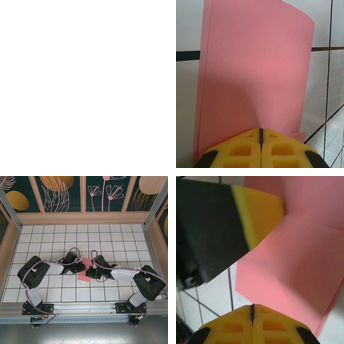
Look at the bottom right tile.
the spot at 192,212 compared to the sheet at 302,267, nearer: The spot at 192,212
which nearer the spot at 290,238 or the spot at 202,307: The spot at 290,238
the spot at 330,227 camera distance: 9 cm
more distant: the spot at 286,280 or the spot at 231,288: The spot at 231,288
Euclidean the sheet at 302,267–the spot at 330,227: 3 cm
